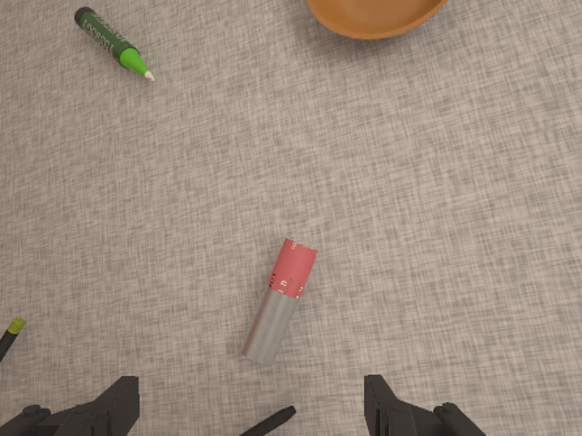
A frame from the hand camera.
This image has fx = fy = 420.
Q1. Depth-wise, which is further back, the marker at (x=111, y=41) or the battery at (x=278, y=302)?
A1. the marker

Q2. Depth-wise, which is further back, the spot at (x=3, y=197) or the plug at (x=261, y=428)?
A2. the spot at (x=3, y=197)

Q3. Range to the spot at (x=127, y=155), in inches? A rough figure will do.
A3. 12 inches

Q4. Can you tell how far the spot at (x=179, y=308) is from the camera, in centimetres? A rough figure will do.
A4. 28 centimetres

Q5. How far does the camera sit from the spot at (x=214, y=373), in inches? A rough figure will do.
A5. 10 inches

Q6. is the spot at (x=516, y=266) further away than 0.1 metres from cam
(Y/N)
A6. Y

